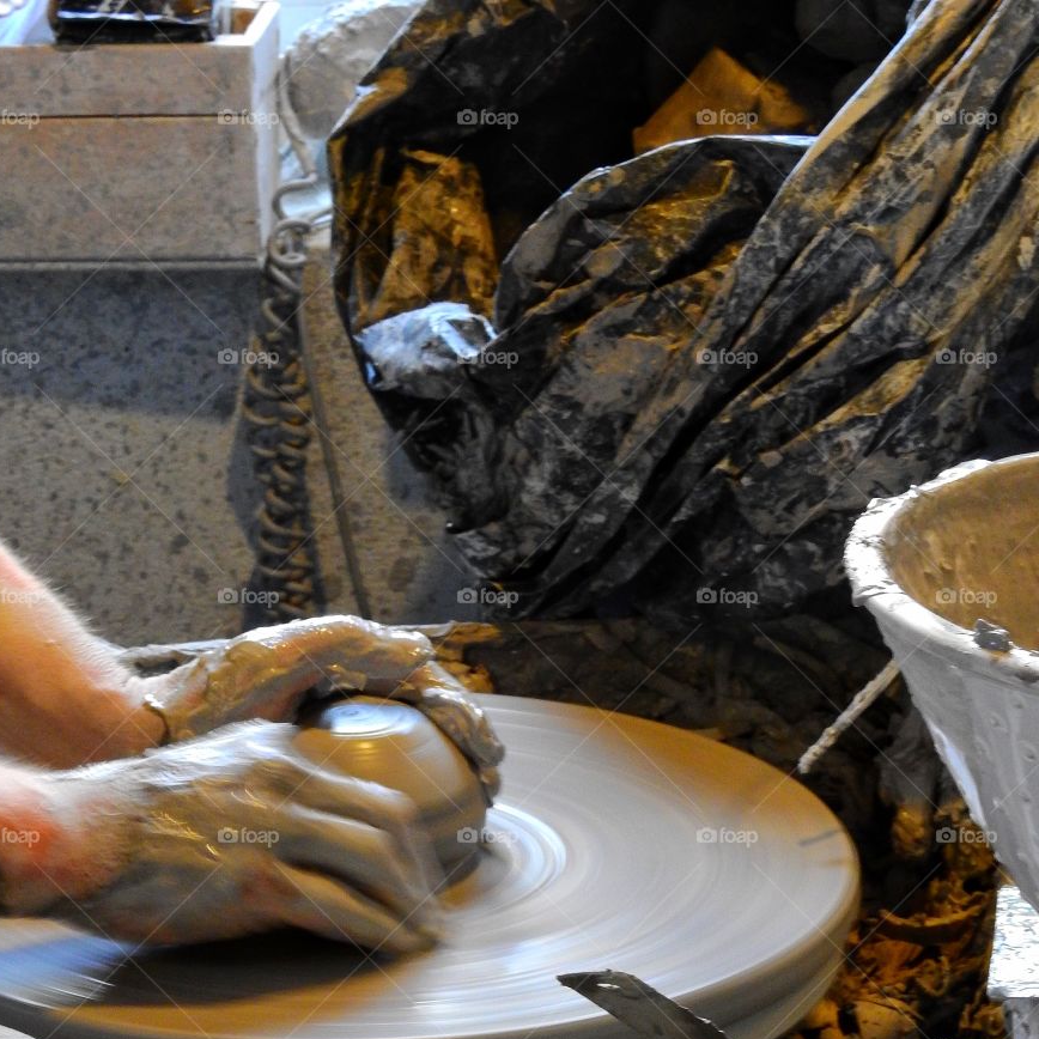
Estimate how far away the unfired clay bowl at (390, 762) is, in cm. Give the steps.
Edges: (312, 714), (478, 857)
True size ≈ 13.1 cm
Size in the image = √((478 - 312)² + (857 - 714)²) = 219 px
Focal length ≈ 4980 px
Depth = focal length · true size / size in the image = 4980 · 13.1 / 219 = 297.9 cm
